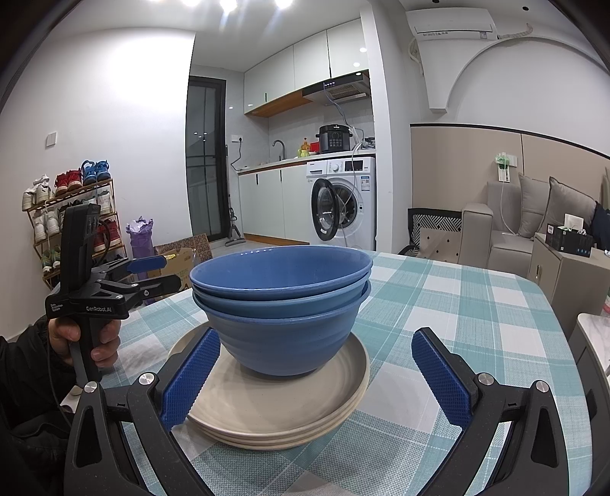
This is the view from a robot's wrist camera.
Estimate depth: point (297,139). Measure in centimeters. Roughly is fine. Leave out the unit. 258
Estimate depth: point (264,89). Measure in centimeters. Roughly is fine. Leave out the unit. 216
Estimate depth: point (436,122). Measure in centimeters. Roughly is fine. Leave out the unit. 159
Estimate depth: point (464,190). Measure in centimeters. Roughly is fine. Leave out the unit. 161
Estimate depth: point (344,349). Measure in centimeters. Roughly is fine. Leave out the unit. 24
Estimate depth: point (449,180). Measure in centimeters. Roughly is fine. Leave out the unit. 168
